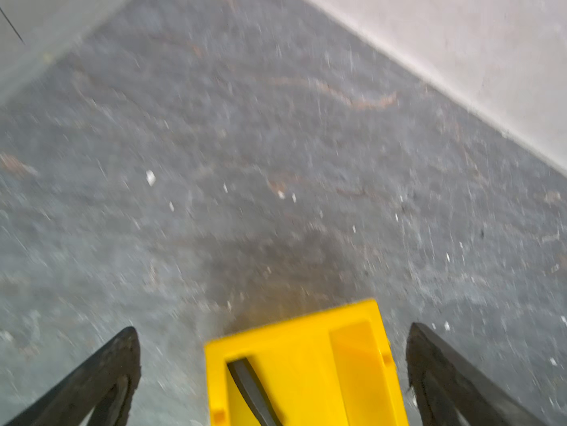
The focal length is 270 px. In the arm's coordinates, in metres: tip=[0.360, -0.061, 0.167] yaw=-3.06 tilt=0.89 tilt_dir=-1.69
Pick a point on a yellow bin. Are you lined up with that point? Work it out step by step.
Yellow bin: pixel (321, 358)
Going straight down, the gripper lands at: (240, 333)
Offset right in the image ≈ 0.084 m
Offset up in the image ≈ -0.024 m
Image right, in the arm's axes = (cos(yaw), sin(yaw)) = (cos(-3.06), sin(-3.06)) = (-0.997, -0.082)
Image up, in the arm's axes = (-sin(yaw), cos(yaw)) = (0.082, -0.997)
Move = offset right * image right + offset up * image up = 0.084 * (-0.997, -0.082) + (-0.024) * (0.082, -0.997) = (-0.086, 0.017) m
New position = tip + move = (0.360, -0.061) + (-0.086, 0.017) = (0.274, -0.044) m
Length of the move = sqrt((-0.086)^2 + 0.017^2) = 0.088 m
Lined up (within 0.02 m)? 0.088 >= 0.02, so no
